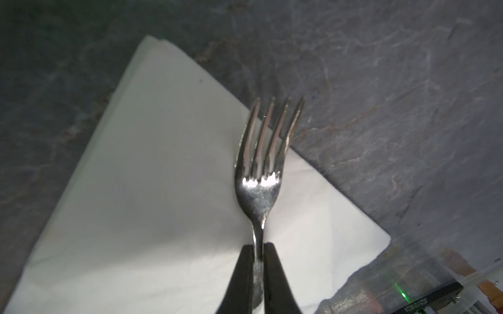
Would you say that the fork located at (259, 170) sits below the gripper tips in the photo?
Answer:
no
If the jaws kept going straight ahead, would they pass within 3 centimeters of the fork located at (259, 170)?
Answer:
no
